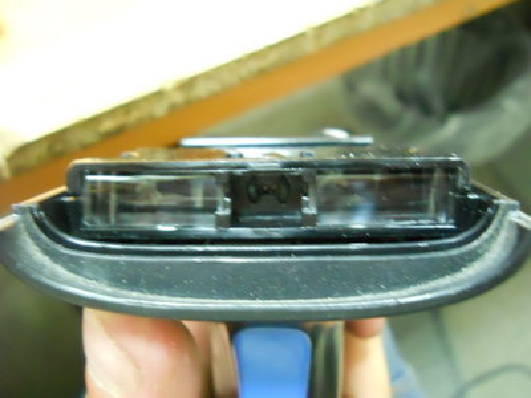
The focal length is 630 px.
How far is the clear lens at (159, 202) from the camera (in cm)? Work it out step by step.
Edges: (81, 200), (220, 200)
True size ≈ 2.5 cm
Size in pixels = 220 − 81 = 139 px
Distance from the camera = focal length × true size / size in pixels = 630 × 2.5 / 139 = 11.3 cm
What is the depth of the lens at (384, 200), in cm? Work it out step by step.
Edges: (316, 200), (452, 200)
True size ≈ 2.5 cm
Size in pixels = 452 − 316 = 136 px
Distance from the camera = focal length × true size / size in pixels = 630 × 2.5 / 136 = 11.6 cm
